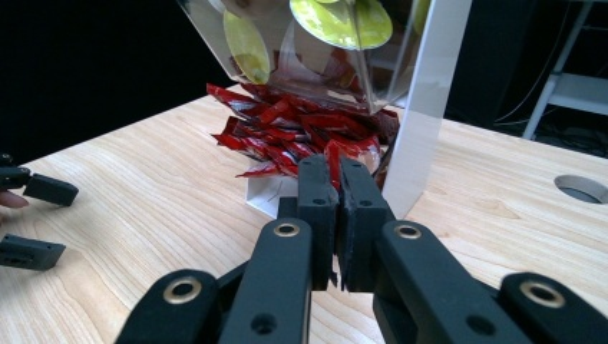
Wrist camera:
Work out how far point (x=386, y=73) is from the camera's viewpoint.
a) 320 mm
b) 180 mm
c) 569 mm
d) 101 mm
b)
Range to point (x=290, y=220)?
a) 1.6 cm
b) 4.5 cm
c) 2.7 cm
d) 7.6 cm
d)
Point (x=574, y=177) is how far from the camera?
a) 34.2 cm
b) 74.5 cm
a)
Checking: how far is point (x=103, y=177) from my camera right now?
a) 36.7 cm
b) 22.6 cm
a)
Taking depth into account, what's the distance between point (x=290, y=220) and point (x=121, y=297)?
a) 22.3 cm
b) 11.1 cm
a)
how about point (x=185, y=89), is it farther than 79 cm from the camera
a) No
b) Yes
b)
